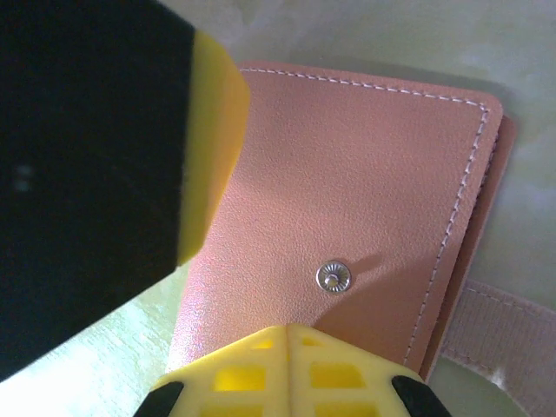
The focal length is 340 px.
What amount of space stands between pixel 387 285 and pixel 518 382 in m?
0.04

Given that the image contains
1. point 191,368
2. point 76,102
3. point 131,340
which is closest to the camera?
point 76,102

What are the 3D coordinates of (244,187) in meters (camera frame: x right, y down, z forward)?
(-0.011, -0.006, 0.100)

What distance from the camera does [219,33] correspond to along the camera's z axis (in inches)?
4.83

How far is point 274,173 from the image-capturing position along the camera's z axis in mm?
96

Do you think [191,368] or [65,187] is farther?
[191,368]

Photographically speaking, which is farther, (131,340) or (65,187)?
(131,340)

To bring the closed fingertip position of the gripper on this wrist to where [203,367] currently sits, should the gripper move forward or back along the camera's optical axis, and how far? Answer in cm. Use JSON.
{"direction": "back", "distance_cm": 2.4}

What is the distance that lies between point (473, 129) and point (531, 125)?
0.02 metres

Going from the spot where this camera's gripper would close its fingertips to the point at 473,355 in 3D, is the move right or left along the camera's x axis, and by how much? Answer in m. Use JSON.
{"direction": "right", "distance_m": 0.048}

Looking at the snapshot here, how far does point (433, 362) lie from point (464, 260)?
2.8 cm

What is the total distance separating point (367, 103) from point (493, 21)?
3.8 cm

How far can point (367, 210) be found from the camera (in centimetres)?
8.7

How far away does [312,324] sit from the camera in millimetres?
92

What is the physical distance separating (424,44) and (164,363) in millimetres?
143

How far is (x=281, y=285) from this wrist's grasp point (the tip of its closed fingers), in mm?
15

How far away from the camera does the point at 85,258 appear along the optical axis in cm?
4.2

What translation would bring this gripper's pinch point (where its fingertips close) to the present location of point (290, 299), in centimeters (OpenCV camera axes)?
(0.1, -1.1, 0.1)

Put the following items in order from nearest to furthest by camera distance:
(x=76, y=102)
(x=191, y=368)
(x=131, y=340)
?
(x=76, y=102) → (x=191, y=368) → (x=131, y=340)

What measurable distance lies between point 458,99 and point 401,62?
22 mm

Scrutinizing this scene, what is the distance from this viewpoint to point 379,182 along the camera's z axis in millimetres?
86

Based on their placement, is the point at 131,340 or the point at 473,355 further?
the point at 131,340

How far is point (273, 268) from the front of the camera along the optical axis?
0.10 meters

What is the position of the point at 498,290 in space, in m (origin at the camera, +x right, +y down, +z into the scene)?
(0.055, 0.021, 0.084)

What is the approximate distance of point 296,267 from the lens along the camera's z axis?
0.307ft

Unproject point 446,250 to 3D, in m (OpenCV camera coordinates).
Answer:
(0.040, 0.010, 0.081)

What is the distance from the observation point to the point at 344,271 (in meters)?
0.09
